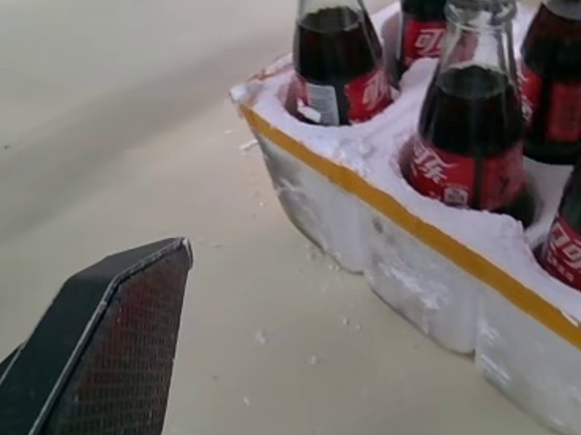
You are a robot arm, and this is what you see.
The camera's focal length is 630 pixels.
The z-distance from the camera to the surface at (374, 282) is 347mm.
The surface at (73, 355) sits 66mm from the camera.
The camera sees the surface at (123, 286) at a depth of 78mm.
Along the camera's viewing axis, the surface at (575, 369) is 234mm out.
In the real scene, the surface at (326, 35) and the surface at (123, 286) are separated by 252mm, point to point.
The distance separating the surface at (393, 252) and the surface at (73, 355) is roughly 248mm.
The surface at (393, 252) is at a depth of 303mm.
